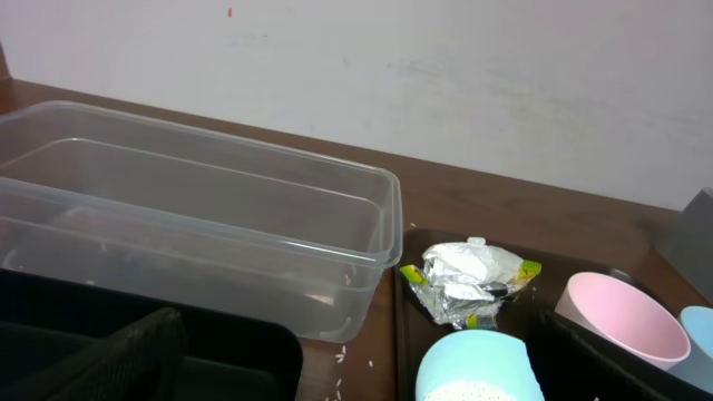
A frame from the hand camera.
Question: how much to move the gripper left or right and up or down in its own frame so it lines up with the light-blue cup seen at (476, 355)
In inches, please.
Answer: To line the gripper up with the light-blue cup seen at (476, 355) in its own frame, it should move 3.3in to the right and 5.4in down.

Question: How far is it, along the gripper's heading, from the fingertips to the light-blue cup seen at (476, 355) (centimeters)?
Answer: I'd say 11.0cm.

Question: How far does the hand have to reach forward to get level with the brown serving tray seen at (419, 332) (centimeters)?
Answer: Around 15.3cm forward.

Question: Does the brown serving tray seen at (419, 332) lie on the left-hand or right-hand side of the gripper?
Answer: Right, no doubt.

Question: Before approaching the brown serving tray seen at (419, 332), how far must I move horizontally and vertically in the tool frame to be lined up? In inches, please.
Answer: The gripper should go 2.0in to the right and 6.3in down.

